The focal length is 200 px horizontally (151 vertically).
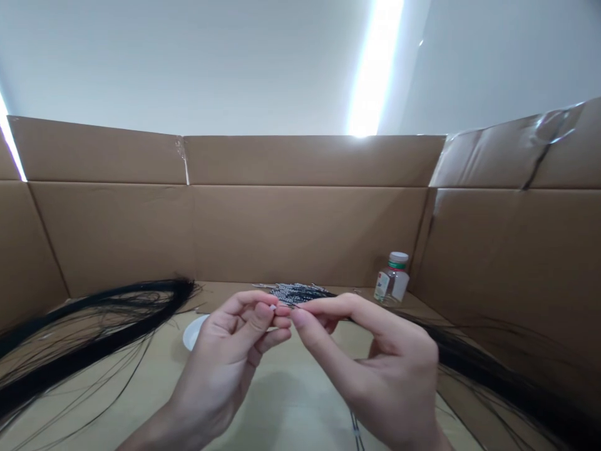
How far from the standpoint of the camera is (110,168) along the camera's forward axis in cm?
44.5

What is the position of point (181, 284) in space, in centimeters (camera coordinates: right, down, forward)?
(-39.5, 26.2, 58.8)

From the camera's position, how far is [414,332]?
13.9 centimetres

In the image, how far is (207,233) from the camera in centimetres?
60.3

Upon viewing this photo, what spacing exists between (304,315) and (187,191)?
0.578 m

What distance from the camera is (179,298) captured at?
53.3 cm

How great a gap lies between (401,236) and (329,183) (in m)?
0.320

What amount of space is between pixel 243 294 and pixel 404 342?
124mm

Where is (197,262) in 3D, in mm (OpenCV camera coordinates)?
(-357, 170, 624)

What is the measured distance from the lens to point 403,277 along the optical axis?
0.631 meters

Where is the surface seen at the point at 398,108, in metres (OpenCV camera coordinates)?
(0.319, -0.527, 0.747)

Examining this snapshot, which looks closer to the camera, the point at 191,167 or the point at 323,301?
the point at 323,301

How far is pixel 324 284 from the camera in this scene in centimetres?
72.7

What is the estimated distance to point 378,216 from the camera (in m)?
0.688

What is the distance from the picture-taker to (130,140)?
1.452 feet

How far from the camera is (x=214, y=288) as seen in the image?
2.042ft

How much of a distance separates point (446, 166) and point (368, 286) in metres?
0.534

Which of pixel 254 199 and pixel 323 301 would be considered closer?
pixel 323 301

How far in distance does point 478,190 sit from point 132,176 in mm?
890

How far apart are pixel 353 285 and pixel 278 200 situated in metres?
0.473
